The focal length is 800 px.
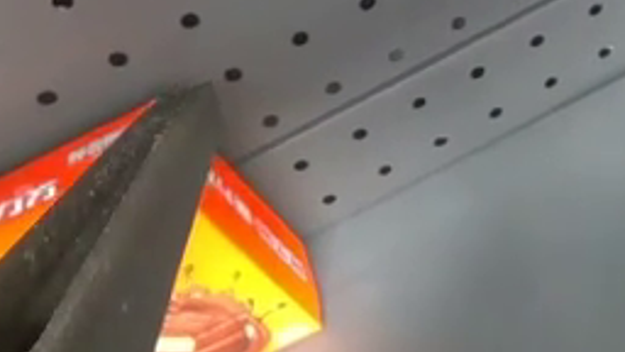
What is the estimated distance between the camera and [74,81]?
0.25 metres

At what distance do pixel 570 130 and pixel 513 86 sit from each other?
2.9cm

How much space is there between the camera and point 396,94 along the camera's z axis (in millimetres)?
285

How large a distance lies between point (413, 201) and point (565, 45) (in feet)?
0.28

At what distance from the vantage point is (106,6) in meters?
0.23

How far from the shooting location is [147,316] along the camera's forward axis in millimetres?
110

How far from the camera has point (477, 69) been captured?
0.29 meters

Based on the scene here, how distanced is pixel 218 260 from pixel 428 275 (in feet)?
0.27

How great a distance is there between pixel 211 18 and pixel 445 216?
11.6cm

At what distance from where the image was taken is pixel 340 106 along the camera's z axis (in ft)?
0.93

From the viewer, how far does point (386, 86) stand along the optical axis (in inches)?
11.12

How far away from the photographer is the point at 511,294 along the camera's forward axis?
0.27 meters

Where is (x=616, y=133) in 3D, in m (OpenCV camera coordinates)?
(0.116, -0.017, 0.292)

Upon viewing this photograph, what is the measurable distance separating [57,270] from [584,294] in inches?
8.17

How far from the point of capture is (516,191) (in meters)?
0.30

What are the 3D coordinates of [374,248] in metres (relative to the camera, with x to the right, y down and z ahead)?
(0.025, 0.027, 0.308)

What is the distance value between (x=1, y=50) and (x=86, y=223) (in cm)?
15.3

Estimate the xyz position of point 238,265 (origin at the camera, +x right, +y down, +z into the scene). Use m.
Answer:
(-0.022, 0.028, 0.258)
